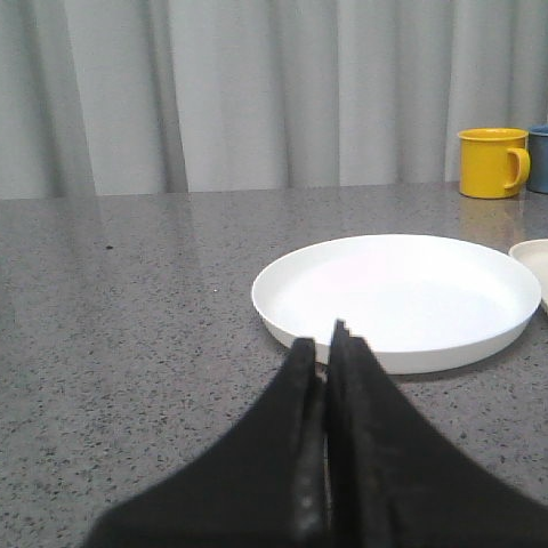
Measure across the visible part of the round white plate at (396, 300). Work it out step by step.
True size ≈ 17.2 cm
Opposite edges: (252, 304), (539, 304)
Size in the image = 539 − 252 = 287 px
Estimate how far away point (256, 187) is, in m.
0.721
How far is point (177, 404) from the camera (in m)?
0.285
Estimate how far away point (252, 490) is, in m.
0.064
